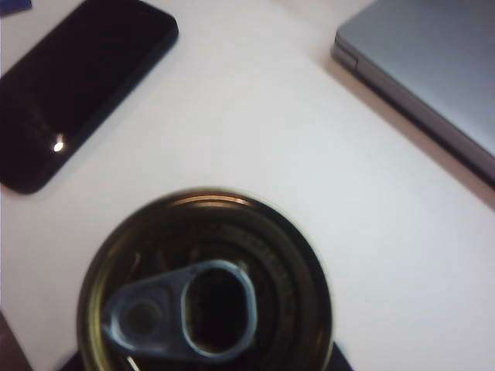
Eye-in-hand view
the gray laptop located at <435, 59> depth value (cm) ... 23.2
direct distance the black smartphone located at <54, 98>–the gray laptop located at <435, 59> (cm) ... 25.7
